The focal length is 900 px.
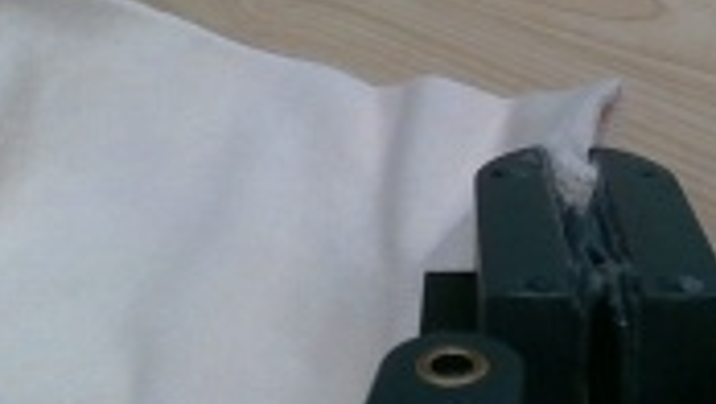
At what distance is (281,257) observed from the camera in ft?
0.49

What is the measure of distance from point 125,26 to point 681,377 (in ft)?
0.46

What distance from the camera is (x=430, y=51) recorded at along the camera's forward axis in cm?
22.6

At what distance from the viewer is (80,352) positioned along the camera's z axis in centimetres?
15.7

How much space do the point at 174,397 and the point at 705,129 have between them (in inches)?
5.09

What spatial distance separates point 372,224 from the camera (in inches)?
5.77

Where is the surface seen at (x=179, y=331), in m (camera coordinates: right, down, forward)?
(-0.028, 0.021, 0.151)

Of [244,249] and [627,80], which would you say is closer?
[244,249]

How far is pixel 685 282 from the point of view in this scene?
7.7cm

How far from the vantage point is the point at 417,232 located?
14.2cm

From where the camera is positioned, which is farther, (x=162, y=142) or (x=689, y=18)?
(x=689, y=18)

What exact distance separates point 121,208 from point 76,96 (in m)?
0.03

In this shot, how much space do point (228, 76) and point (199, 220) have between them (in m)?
0.03

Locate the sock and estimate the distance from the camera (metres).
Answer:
(137, 220), 0.170 metres

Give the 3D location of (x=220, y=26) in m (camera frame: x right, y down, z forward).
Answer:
(-0.035, -0.046, 0.243)

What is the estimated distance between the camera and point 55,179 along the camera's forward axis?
7.04 inches

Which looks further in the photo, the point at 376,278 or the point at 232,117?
the point at 232,117

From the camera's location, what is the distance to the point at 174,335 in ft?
0.49
